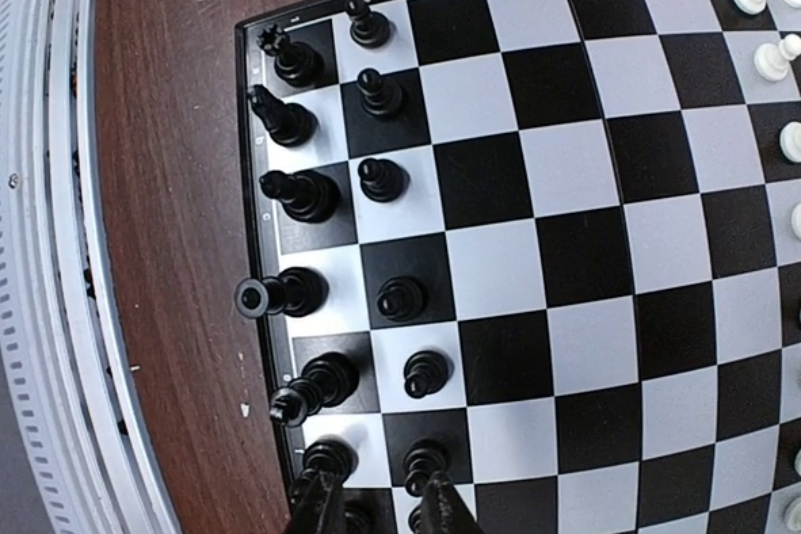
Tell me the sideways distance I'd have to cover to line up with the board near (x=591, y=225).
(A) left 3 inches
(B) right 3 inches

B

As seen by the hand camera, should the hand move up or down to line up on the board near (x=591, y=225)?
(A) up
(B) down

A

1.2 inches forward along the gripper axis — would that still leave it short of the board near (x=591, y=225)?
(A) No
(B) Yes

B

